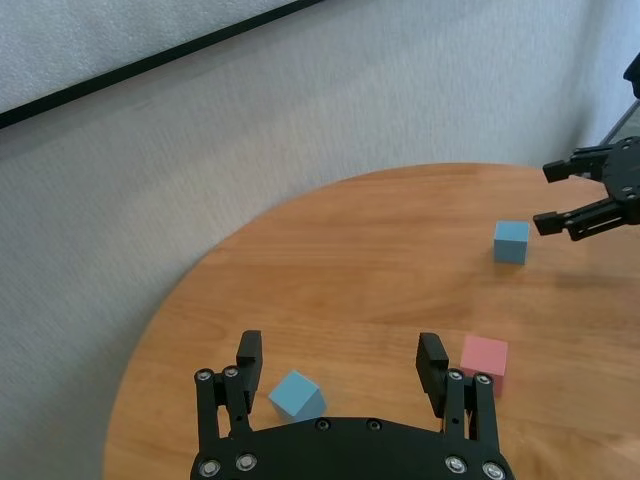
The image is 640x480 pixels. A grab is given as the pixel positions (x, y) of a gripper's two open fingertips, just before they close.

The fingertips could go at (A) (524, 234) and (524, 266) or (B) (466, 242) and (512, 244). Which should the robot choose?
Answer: A

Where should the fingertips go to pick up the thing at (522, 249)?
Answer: [[483, 246], [539, 251]]

